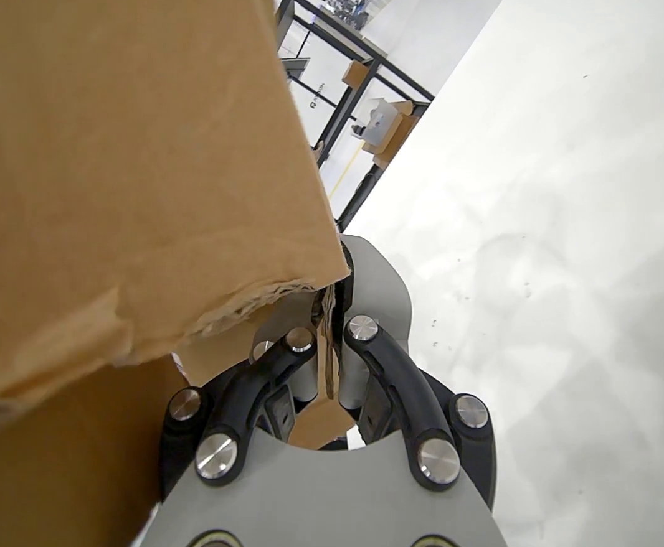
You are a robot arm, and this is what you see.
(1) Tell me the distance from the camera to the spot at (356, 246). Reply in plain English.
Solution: Seen from the camera, the spot at (356, 246) lies at a depth of 0.117 meters.
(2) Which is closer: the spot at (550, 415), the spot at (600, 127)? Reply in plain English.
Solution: Comparing the spot at (550, 415) and the spot at (600, 127), the smaller distance from the camera belongs to the spot at (550, 415).
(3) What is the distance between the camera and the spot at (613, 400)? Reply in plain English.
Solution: The depth of the spot at (613, 400) is 0.142 meters.
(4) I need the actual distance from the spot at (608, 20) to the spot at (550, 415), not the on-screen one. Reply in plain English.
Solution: distance from the spot at (608, 20) to the spot at (550, 415) is roughly 0.326 meters
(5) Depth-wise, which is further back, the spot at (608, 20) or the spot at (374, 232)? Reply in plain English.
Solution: Given the spot at (608, 20) and the spot at (374, 232), the farther one from the lens is the spot at (374, 232).
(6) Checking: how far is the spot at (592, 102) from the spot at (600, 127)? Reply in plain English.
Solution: The distance from the spot at (592, 102) to the spot at (600, 127) is 0.031 meters.
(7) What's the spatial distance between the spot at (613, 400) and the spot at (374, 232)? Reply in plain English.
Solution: In the real scene, the spot at (613, 400) and the spot at (374, 232) are separated by 0.383 meters, point to point.
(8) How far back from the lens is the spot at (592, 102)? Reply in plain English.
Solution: Measured from the camera, the spot at (592, 102) is 0.207 meters away.
